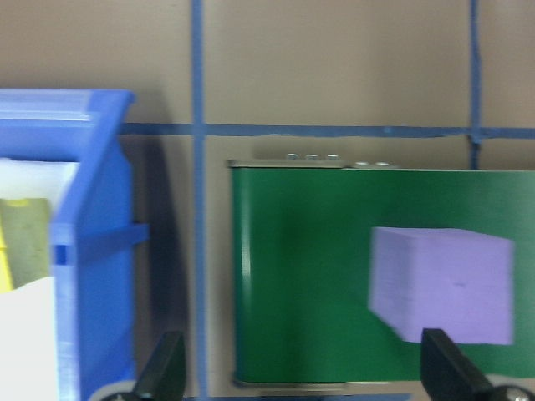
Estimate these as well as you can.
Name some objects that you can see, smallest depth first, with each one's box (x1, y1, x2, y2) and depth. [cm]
- blue plastic bin: [0, 89, 148, 401]; 23.0 cm
- purple cube: [369, 227, 514, 344]; 23.8 cm
- yellow sponge: [0, 199, 51, 288]; 26.4 cm
- green conveyor belt: [232, 167, 535, 383]; 26.6 cm

